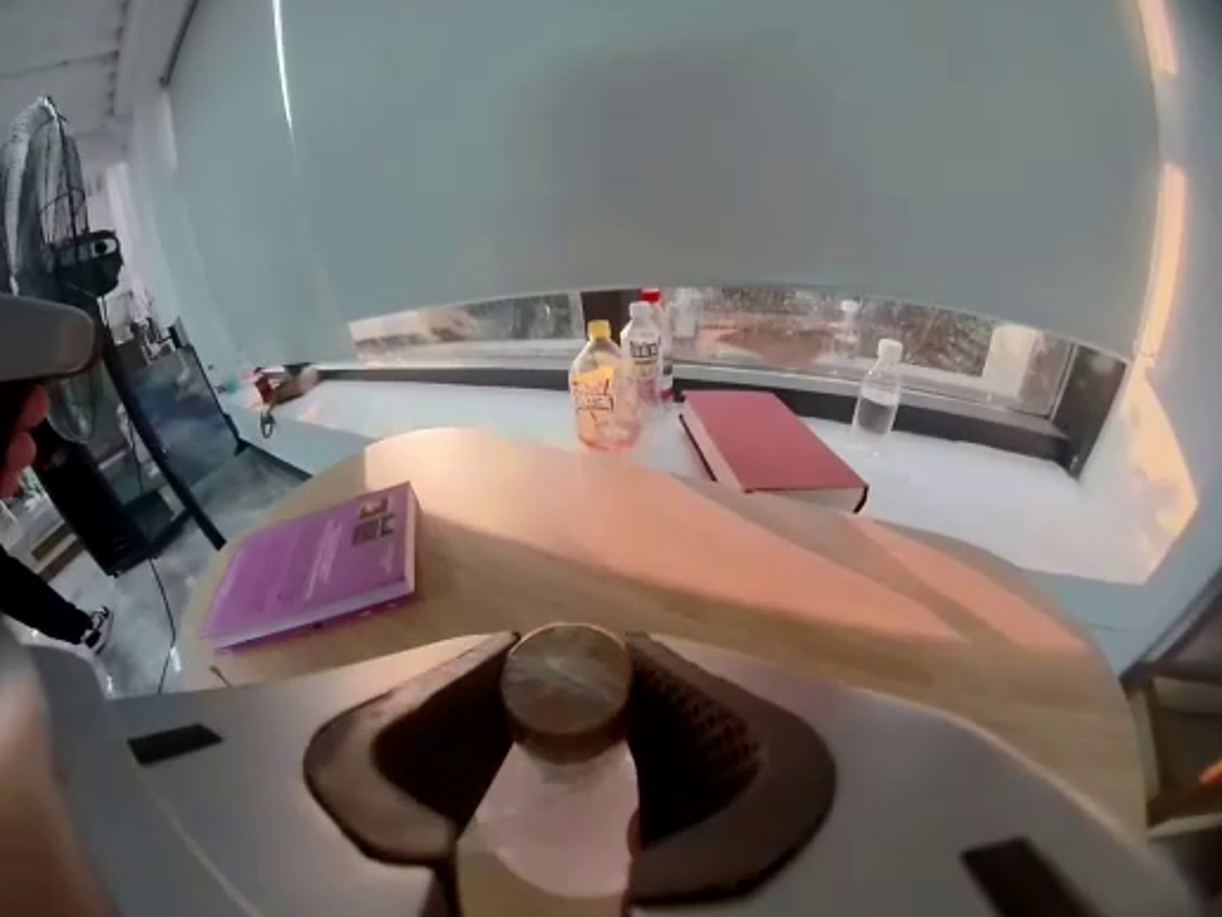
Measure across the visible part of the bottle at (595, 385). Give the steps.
Real size ≈ 8.7 cm
Endpoints: (572, 390), (631, 380)
Size in the image = √((631 - 572)² + (390 - 380)²) = 60 px
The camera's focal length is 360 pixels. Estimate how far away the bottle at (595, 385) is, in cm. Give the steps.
Distance from the camera = focal length · real size / size in the image = 360 · 8.7 / 60 = 52.2 cm
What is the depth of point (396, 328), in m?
1.17
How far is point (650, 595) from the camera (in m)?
0.27
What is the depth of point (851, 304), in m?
0.59
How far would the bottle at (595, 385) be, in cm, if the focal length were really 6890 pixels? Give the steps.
Distance from the camera = focal length · real size / size in the image = 6890 · 8.7 / 60 = 999.0 cm
